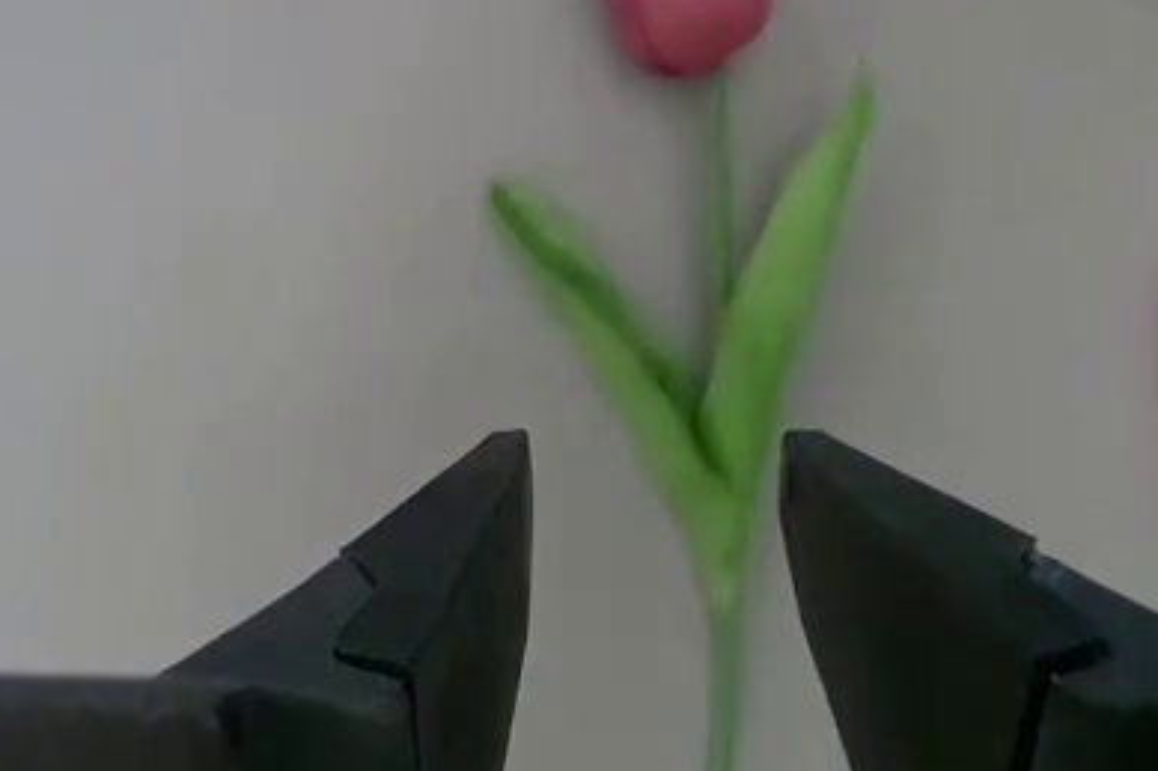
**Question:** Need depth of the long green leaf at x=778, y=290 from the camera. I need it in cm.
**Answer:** The depth is 20.3 centimetres.

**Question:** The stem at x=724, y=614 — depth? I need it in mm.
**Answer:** About 219 millimetres.

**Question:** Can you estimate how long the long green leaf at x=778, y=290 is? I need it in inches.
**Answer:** My estimate is 3.0 inches.

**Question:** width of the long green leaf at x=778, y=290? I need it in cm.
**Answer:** Somewhere near 1.8 centimetres.

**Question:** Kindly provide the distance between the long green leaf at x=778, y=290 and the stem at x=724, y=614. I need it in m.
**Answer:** ~0.075 metres

